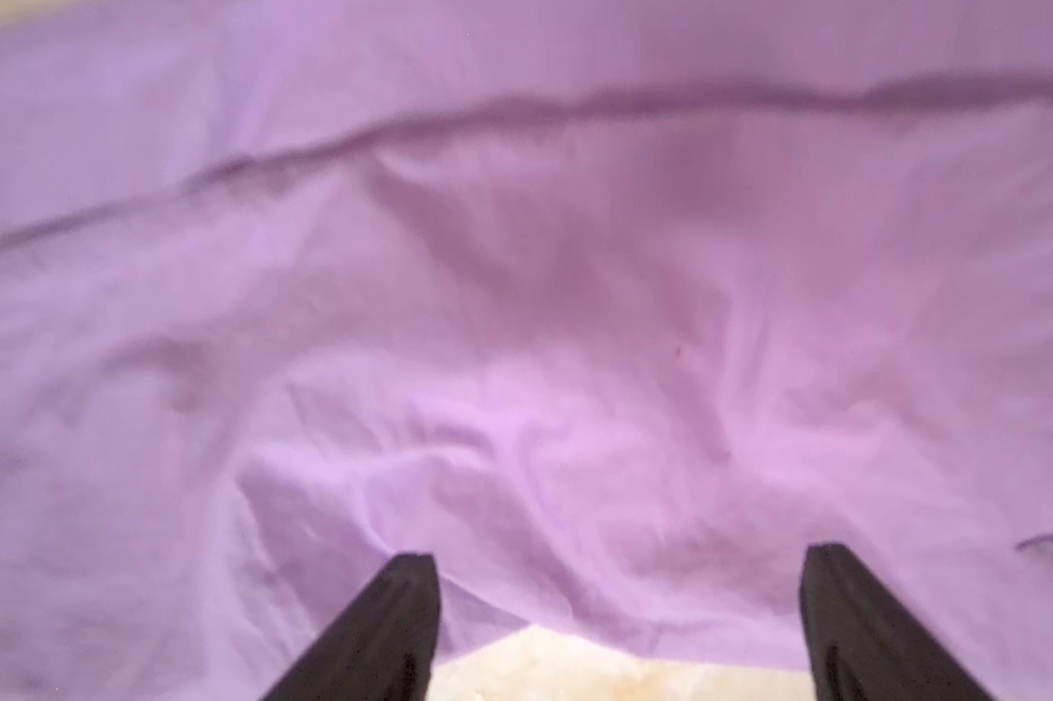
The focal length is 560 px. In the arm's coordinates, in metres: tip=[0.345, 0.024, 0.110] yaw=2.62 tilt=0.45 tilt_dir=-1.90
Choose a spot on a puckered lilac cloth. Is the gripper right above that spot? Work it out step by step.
Puckered lilac cloth: at (726, 194)
Going straight down, the gripper lands at: (634, 450)
Error right in the image ≈ 0.028 m
Error up in the image ≈ 0.075 m
Image right, in the arm's axes = (cos(yaw), sin(yaw)) = (cos(2.62), sin(2.62)) = (-0.867, 0.498)
Image up, in the arm's axes = (-sin(yaw), cos(yaw)) = (-0.498, -0.867)
Move = error right × image right + error up × image up = 0.028 × (-0.867, 0.498) + 0.075 × (-0.498, -0.867) = (-0.062, -0.051) m
Target = tip + move = (0.345, 0.024) + (-0.062, -0.051) = (0.283, -0.027) m
Distance to move = √((-0.062)² + (-0.051)²) = 0.080 m
Lined up (within 0.02 m)? 0.080 ≥ 0.02, so no
